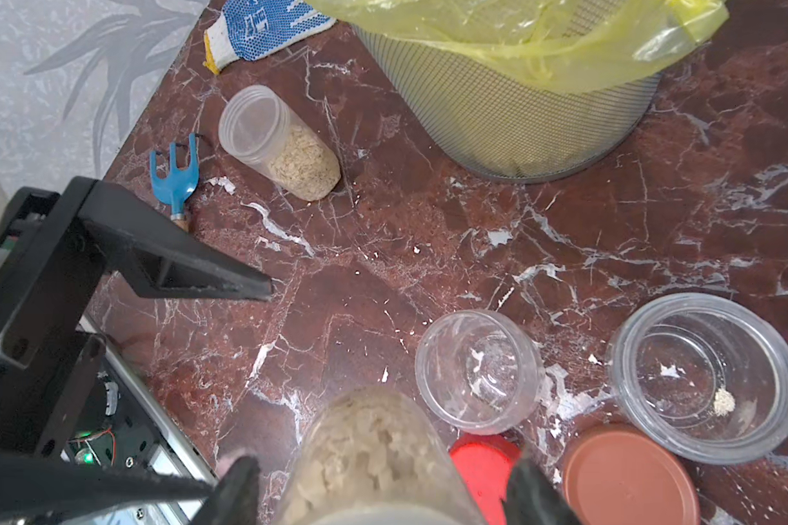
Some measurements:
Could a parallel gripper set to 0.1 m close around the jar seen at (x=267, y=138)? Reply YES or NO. YES
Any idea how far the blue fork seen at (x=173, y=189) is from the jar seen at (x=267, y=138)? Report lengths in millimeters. 243 mm
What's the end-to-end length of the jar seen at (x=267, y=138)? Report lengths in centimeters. 12.6 cm
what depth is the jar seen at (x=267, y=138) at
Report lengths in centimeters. 36.9 cm
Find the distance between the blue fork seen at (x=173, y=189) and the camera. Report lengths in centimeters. 54.7 cm
